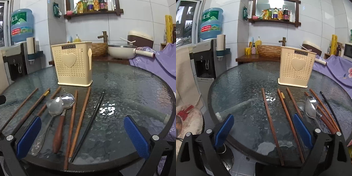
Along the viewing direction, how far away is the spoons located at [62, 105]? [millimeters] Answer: About 243 millimeters
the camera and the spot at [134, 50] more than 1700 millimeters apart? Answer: No
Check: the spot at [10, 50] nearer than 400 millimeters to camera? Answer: No
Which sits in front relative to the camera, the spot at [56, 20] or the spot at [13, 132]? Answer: The spot at [13, 132]
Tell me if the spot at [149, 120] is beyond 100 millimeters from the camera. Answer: Yes
